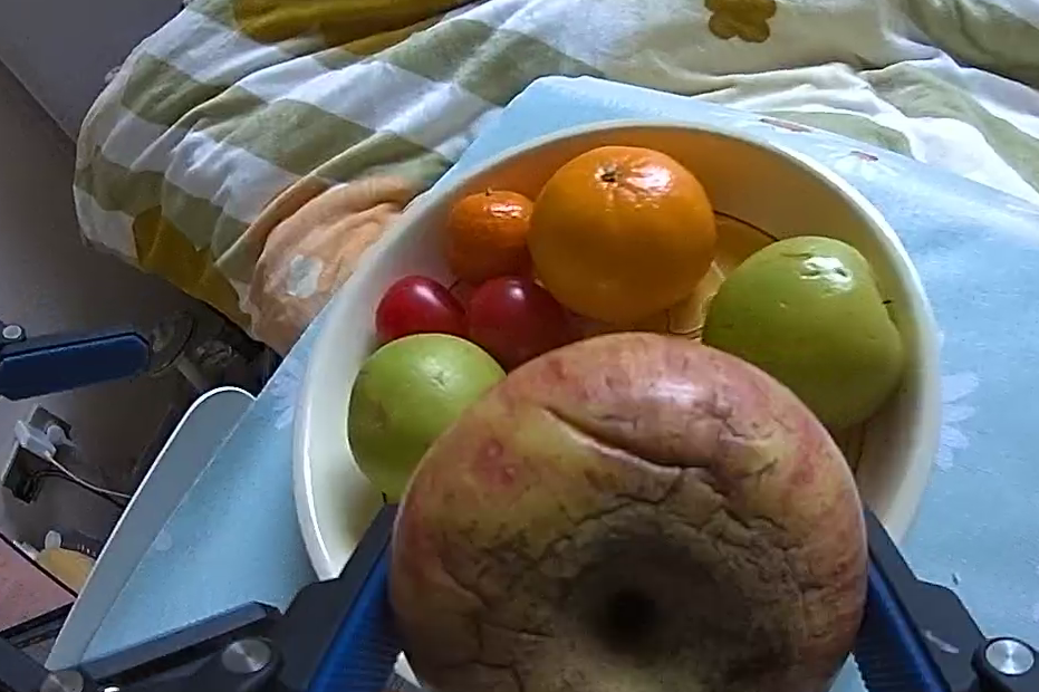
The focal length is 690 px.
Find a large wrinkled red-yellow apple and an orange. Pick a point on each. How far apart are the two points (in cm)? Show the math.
Large wrinkled red-yellow apple: at (628, 556), depth ≈ 8.0 cm
Orange: at (622, 239), depth ≈ 19.7 cm
Difference in the image plane ≈ 5.6 cm
Depth difference = 19.7 − 8.0 = 11.7 cm
Distance = √(difference in the image plane² + depth difference²) = √(5.6² + 11.7²) = 13.0 cm
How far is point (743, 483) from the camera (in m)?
0.083
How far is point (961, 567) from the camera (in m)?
0.171
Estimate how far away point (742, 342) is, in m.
0.170
